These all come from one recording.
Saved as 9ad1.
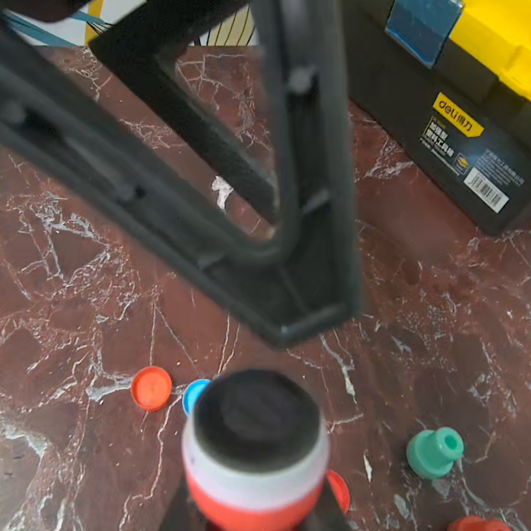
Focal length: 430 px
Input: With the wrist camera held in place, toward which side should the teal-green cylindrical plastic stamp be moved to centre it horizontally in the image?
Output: Left.
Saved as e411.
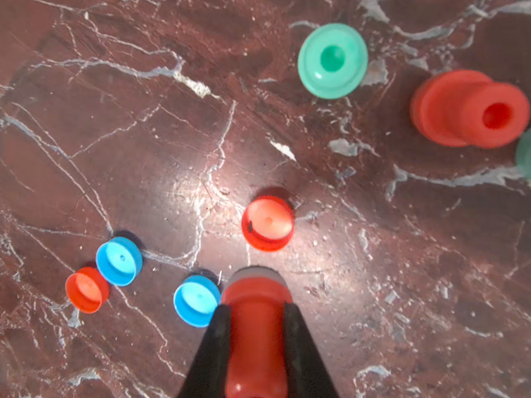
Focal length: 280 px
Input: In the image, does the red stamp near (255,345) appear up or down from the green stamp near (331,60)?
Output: Down.
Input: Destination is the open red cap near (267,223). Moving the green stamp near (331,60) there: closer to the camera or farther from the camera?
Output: Farther.
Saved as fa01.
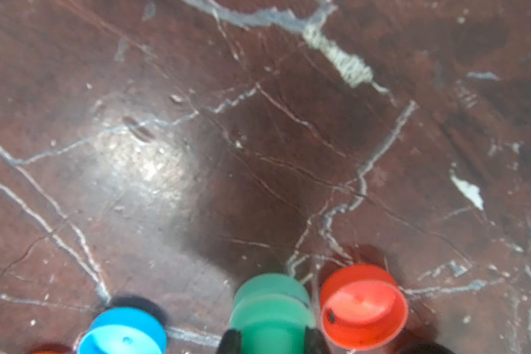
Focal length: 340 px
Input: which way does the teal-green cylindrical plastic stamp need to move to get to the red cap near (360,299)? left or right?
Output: Right.
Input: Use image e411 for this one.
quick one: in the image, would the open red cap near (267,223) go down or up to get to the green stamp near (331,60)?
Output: Up.
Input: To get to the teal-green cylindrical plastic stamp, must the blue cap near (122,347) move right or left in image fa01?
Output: Right.
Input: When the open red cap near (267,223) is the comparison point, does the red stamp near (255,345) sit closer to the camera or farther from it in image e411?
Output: Closer.
